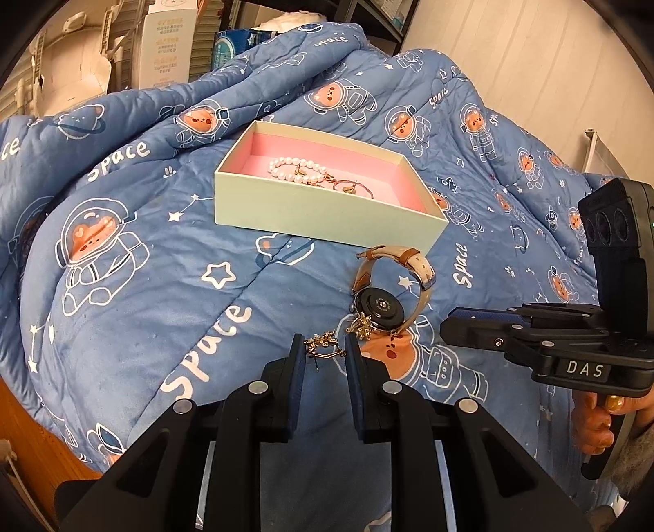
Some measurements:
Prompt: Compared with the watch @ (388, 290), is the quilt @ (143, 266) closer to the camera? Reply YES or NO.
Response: YES

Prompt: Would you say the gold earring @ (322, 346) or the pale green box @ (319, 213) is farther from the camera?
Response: the pale green box

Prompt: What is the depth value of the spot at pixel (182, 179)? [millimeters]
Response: 209 mm

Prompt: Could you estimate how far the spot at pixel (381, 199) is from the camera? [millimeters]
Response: 293 mm

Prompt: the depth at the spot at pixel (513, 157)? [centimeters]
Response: 42.1 cm

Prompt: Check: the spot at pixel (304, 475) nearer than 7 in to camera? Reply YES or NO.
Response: YES

